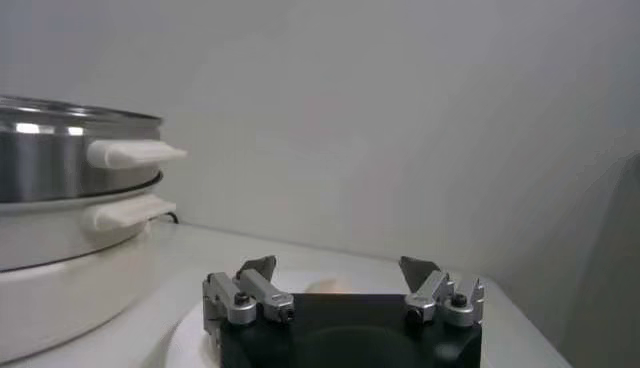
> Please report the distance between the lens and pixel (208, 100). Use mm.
Close to 635 mm.
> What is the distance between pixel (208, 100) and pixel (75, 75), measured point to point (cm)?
Close to 28.9 cm.
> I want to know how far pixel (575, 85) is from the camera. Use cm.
It's 53.0 cm away.
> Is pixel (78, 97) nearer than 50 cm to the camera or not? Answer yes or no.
no
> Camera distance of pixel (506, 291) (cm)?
Approximately 61.8 cm.
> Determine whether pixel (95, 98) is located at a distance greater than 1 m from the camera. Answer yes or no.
no
